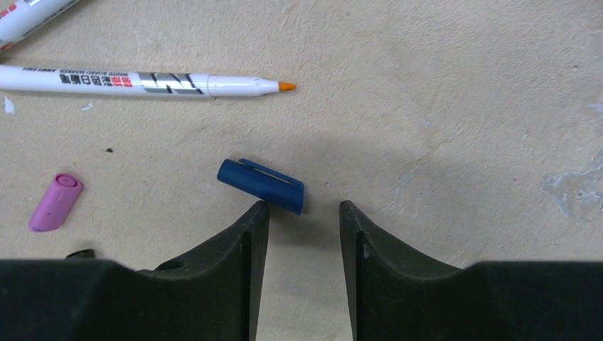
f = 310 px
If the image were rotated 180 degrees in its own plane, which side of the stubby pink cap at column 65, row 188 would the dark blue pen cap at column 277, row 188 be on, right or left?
left
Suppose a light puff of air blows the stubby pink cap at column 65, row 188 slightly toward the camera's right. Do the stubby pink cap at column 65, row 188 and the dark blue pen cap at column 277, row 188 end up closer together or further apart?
closer together
